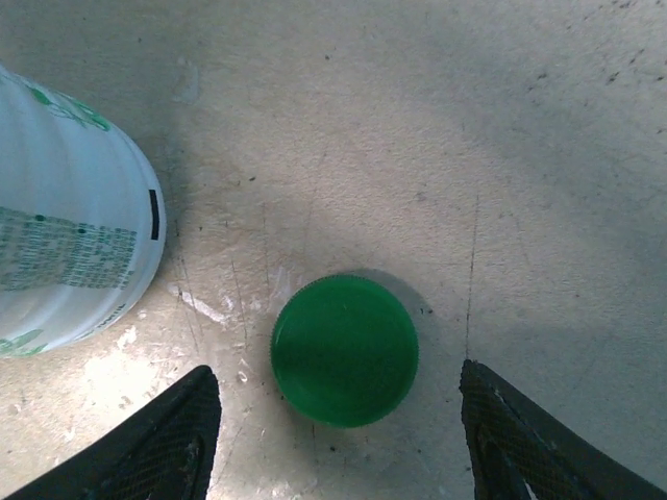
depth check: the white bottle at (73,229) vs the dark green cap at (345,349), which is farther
The dark green cap is further away.
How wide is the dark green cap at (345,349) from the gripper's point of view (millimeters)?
Close to 40 mm.
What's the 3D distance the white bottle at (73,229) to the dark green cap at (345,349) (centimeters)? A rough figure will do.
7 cm or so.
